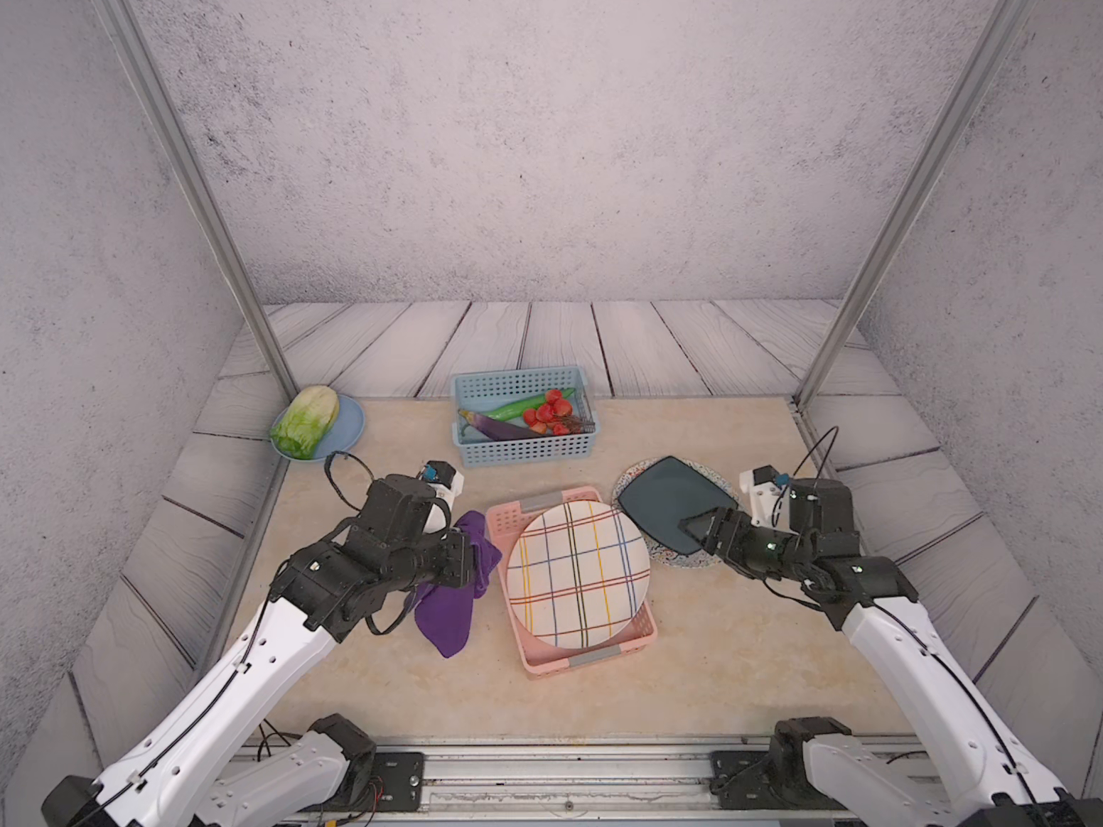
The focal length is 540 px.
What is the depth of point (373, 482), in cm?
53.9
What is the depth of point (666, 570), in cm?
95.7
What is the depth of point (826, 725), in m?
0.665
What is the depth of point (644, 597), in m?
0.835
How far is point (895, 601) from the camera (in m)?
0.525
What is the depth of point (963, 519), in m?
0.836
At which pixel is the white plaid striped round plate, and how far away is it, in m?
(578, 575), 0.905 m
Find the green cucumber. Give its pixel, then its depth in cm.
(508, 413), 118.4 cm
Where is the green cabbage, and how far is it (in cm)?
(317, 407), 114.9 cm
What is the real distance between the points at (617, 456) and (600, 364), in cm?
21.7
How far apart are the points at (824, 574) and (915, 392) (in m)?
0.561
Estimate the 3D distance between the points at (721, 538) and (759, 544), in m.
0.046
